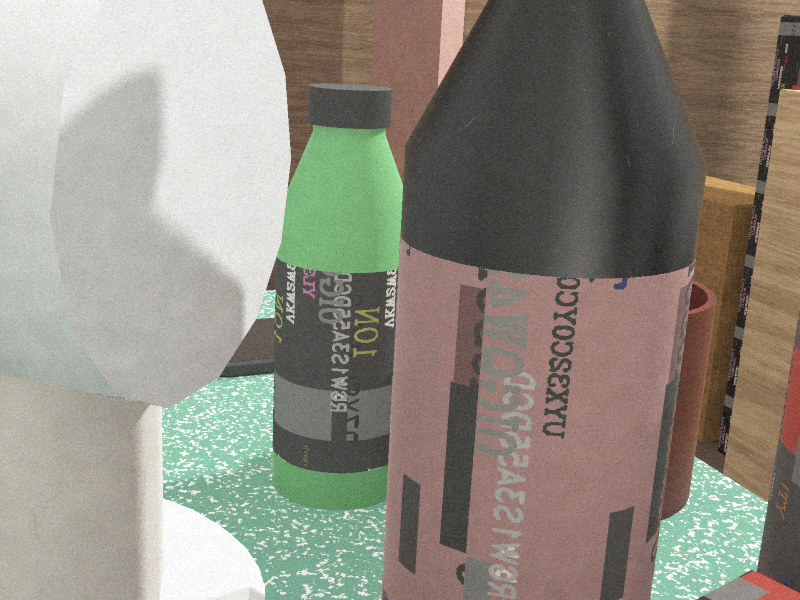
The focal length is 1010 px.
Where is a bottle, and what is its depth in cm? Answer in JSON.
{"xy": [337, 305], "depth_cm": 35.5}
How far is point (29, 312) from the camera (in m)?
0.18
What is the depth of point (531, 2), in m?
0.21
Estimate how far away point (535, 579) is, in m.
0.23
